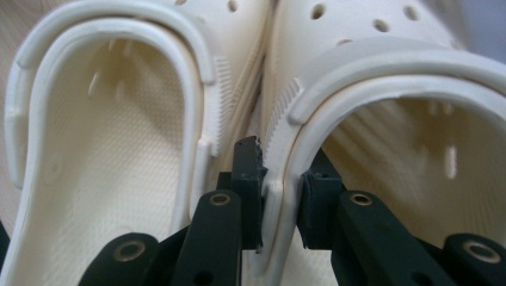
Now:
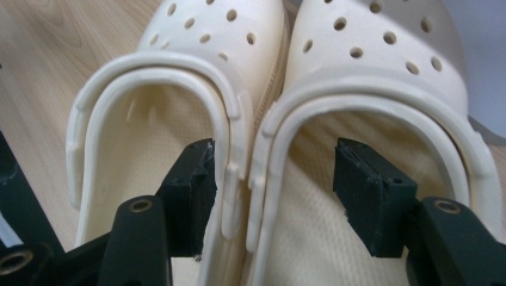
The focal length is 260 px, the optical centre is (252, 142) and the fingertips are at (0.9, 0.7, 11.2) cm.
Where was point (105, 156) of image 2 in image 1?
[58, 128]
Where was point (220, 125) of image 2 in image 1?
[190, 91]
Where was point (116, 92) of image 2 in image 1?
[68, 45]
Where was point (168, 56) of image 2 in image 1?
[132, 4]
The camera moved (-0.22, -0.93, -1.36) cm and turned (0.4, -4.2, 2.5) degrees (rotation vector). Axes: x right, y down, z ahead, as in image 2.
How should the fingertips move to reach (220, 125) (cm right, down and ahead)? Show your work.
Same point in image 1: (190, 91)
Lens distortion: small
Corrected for the turn = (190, 91) rotated by (-0.4, 4.2, -2.5) degrees = (208, 96)
Parallax in y = 96 - 125 = -29 px
Pixels from centre = 96 - 142 = -46 px
Depth = (focal length · move down - pixels from centre · move ahead) / parallax = (260 · (-0.93) - (-46) · (-1.36)) / (-29) = (-241.8 - 62.56) / (-29) = -304.36 / (-29) = 10.5 cm
Right of the camera = (x - centre x) · depth / focal length = (220 - 252) · 10.5 / 260 = -1.3 cm
Down from the camera = (y - centre y) · depth / focal length = (125 - 142) · 10.5 / 260 = -0.7 cm
Offset = (right, down, depth) - fingertips = (-1.3, -0.7, 10.5) - (0.9, 0.7, 11.2) = (-2.2, -1.4, -0.7) cm
Between the fingers? maybe
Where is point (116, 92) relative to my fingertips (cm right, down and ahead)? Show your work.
Same point in image 1: (68, 45)
Lens distortion: small
Corrected for the turn = (68, 45) rotated by (-0.4, 4.2, -2.5) degrees = (92, 59)
Parallax in y = 59 - 92 = -33 px
Pixels from centre = 59 - 142 = -83 px
Depth = (focal length · move down - pixels from centre · move ahead) / parallax = (260 · (-0.93) - (-83) · (-1.36)) / (-33) = (-241.8 - 112.88) / (-33) = -354.68 / (-33) = 10.7 cm
Right of the camera = (x - centre x) · depth / focal length = (116 - 252) · 10.7 / 260 = -5.6 cm
Down from the camera = (y - centre y) · depth / focal length = (92 - 142) · 10.7 / 260 = -2.1 cm
Offset = (right, down, depth) - fingertips = (-5.6, -2.1, 10.7) - (0.9, 0.7, 11.2) = (-6.5, -2.8, -0.5) cm
Between the fingers? no
